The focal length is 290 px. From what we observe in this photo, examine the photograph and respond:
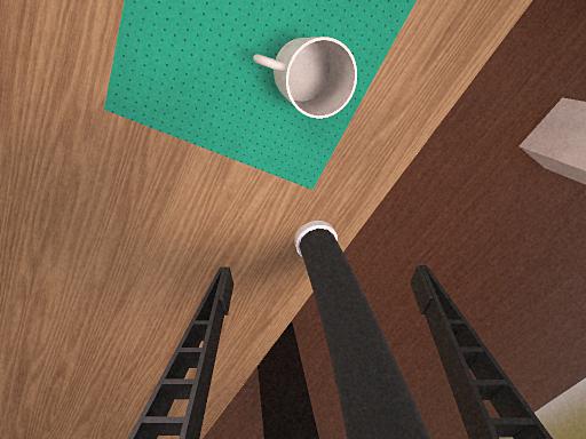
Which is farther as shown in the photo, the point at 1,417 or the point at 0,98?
the point at 1,417

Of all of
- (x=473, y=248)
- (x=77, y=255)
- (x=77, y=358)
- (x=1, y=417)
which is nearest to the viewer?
(x=77, y=255)

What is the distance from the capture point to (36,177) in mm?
459

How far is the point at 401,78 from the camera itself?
48.6 cm

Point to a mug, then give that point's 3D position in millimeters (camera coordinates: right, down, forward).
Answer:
(314, 74), at (33, -225, 454)

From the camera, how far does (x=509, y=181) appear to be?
154.0cm

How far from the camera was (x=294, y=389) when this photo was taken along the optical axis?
1414 millimetres

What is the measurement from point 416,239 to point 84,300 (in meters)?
1.521

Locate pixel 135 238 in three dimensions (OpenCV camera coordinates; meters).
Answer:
(-0.294, 0.035, 0.546)

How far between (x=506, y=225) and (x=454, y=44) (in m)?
1.616

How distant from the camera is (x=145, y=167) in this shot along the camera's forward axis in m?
0.482

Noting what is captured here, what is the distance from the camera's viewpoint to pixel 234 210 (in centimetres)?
55.5

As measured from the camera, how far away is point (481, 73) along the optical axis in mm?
1211

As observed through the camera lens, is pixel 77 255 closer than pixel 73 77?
No

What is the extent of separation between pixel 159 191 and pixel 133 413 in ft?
2.335

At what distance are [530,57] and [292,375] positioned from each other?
178.5 cm

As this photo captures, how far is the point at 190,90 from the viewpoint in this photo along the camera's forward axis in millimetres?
437

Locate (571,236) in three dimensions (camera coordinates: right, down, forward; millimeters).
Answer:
(1789, 107, 1875)
